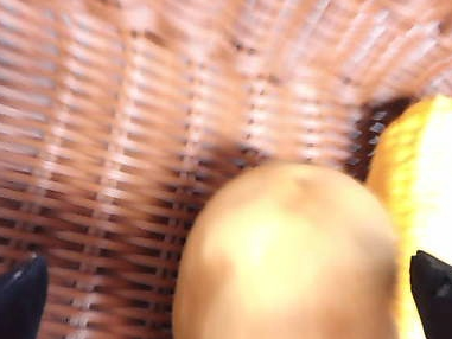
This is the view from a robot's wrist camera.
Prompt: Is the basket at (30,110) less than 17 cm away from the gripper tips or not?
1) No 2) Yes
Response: 2)

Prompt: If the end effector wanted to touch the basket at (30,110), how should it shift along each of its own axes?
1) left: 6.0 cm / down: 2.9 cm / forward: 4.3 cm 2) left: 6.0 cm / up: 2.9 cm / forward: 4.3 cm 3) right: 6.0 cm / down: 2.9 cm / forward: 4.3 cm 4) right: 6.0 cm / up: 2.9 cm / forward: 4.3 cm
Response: 2)

